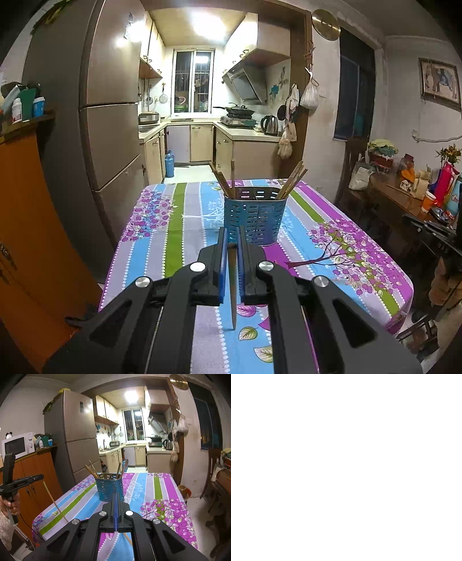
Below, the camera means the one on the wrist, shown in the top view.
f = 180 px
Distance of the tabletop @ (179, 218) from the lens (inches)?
I'd estimate 21.2 in.
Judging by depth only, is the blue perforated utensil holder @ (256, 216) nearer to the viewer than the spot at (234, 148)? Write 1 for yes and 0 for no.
1
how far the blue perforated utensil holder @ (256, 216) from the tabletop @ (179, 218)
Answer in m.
It comes to 0.260 m.
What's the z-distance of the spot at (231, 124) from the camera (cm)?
Depth: 205.4 cm.
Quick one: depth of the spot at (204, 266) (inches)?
About 3.1 in from the camera.
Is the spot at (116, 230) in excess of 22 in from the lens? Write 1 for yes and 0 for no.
1
